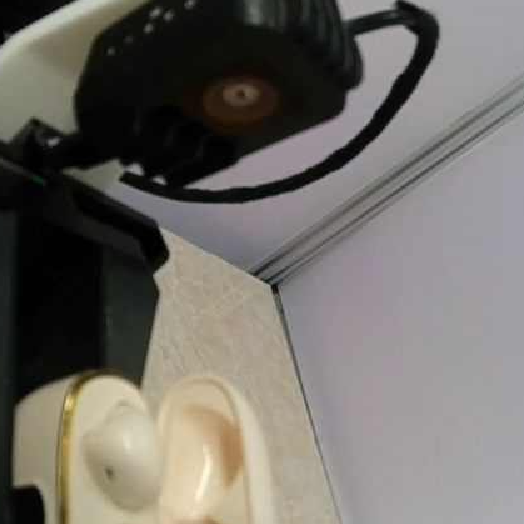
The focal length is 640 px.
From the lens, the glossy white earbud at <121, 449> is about 4 inches away.
